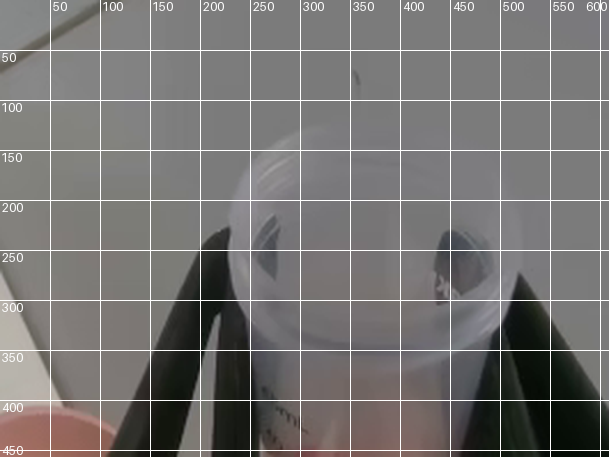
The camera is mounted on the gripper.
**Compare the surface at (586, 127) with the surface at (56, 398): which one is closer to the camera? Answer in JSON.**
{"result": "surface at (586, 127)"}

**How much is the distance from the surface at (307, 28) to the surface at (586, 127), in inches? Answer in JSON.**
{"result_in": 5}

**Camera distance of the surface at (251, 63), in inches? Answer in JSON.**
{"result_in": 12}

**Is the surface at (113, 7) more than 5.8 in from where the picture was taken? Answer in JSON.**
{"result": true}

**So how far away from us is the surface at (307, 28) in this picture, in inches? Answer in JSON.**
{"result_in": 12}

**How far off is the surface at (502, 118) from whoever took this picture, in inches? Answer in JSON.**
{"result_in": 12}

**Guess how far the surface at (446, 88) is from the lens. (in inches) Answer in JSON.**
{"result_in": 12}

